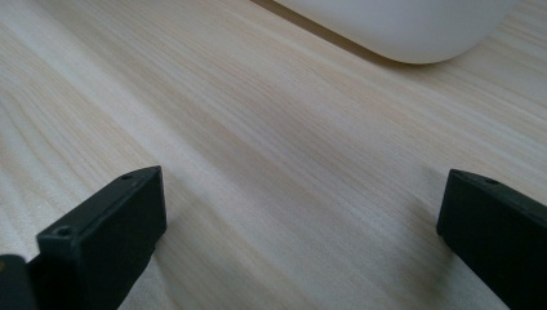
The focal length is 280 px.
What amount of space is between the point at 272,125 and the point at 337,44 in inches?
2.22

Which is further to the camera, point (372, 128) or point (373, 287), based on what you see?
point (372, 128)

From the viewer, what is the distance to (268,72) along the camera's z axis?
13.0 centimetres

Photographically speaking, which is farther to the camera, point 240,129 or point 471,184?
point 240,129

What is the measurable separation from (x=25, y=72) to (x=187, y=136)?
0.09 meters

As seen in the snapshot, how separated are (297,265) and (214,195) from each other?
0.126 ft

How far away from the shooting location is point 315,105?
0.400 feet

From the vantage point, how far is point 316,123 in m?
0.12

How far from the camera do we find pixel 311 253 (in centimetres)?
9.5

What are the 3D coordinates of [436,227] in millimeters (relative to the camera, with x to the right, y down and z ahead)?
(57, 26, 97)

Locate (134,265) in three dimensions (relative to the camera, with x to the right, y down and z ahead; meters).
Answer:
(-0.034, 0.027, 0.068)

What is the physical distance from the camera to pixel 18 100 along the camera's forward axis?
126mm

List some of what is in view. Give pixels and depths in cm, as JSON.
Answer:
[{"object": "white bin", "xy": [400, 25], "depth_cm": 11.3}]

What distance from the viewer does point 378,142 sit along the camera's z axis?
0.11 m

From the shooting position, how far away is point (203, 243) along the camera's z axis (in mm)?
97

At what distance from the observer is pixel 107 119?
121 mm

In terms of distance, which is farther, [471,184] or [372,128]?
[372,128]

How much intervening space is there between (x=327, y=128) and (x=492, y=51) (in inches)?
3.67
